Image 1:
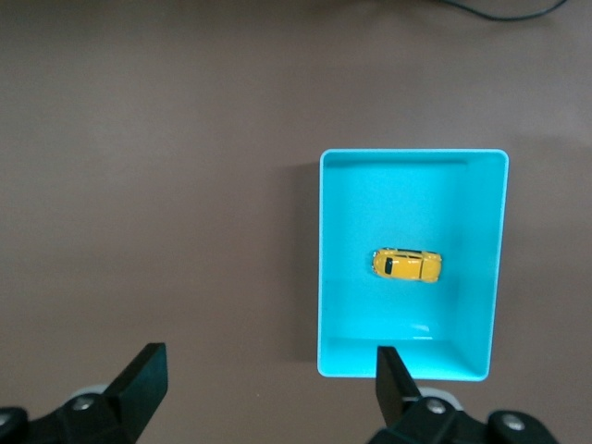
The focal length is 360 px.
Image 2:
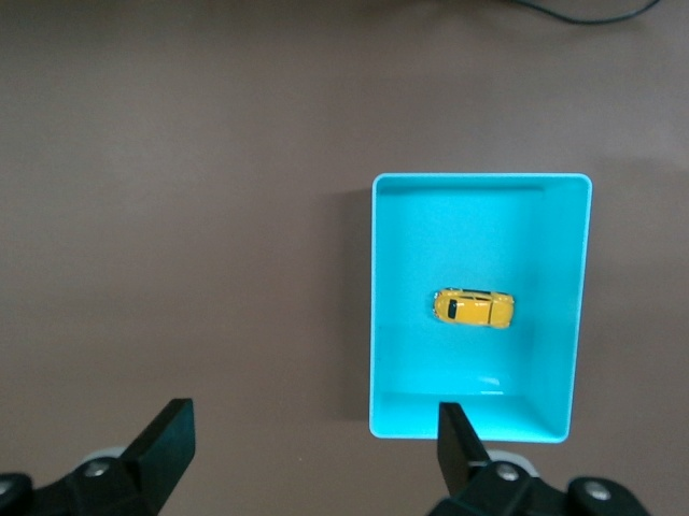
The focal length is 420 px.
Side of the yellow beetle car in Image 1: right.
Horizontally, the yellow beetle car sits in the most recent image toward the right.
